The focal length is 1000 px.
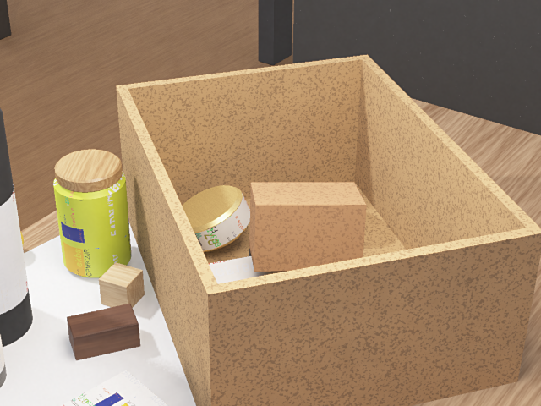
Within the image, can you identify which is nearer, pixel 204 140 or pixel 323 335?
pixel 323 335

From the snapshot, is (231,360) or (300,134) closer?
(231,360)

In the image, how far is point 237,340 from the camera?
81.4cm

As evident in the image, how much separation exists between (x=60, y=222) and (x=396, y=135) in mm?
379

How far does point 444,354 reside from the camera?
2.949 ft

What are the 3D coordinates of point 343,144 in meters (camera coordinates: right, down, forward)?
(0.090, -0.072, 1.224)

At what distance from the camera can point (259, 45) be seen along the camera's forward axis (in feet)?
10.98

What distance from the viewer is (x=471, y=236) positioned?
3.184ft

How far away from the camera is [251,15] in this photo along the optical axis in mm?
3747

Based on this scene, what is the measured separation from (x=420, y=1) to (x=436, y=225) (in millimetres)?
468

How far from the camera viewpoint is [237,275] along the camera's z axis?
3.282 ft

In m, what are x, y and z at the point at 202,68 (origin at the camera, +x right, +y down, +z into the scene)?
(-0.228, -0.451, 3.337)

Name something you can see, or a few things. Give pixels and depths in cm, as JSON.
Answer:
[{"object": "can", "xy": [217, 216], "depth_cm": 108.8}, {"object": "box", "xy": [305, 224], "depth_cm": 95.7}]

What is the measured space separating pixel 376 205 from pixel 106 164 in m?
0.34

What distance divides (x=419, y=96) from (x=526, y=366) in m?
0.59

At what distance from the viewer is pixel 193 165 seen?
1174 mm

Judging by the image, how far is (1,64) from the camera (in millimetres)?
3347

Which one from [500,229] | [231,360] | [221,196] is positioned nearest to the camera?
[231,360]
